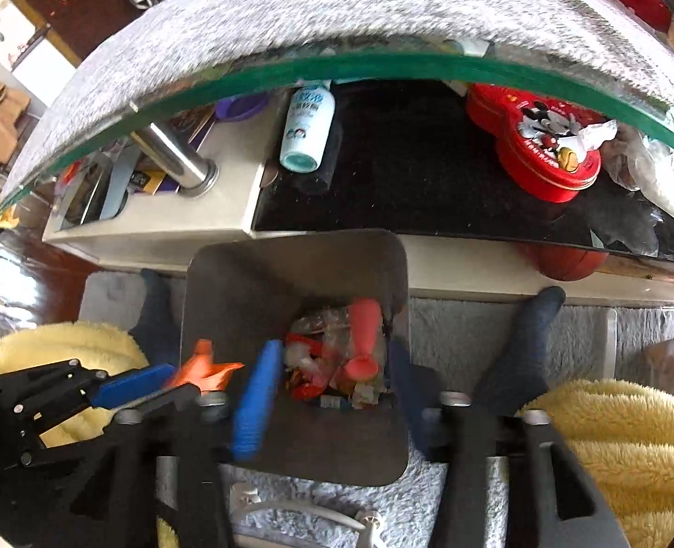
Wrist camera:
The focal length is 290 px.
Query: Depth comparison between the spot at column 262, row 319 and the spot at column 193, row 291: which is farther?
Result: The spot at column 262, row 319
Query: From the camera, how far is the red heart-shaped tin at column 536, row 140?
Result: 17.8 cm
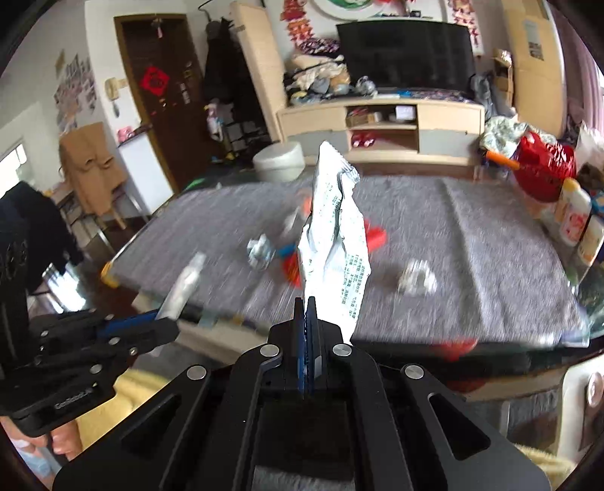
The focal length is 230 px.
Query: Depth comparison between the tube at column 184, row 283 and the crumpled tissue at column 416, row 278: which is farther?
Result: The crumpled tissue
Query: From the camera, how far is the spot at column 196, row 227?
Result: 52.3 cm
